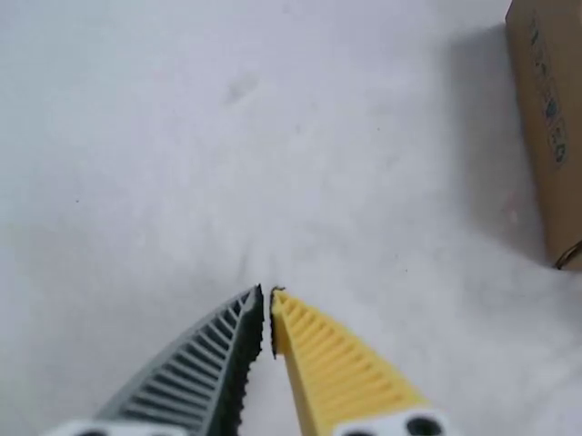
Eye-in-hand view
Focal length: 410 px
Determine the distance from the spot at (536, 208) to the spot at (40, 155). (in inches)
9.8 inches.
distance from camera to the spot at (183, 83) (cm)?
23.9 centimetres.
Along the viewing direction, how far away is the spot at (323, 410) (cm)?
8.3 centimetres.
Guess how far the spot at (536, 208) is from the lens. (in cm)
19.0 centimetres.
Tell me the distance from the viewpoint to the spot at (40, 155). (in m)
0.218 metres.
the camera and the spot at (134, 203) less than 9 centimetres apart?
No.
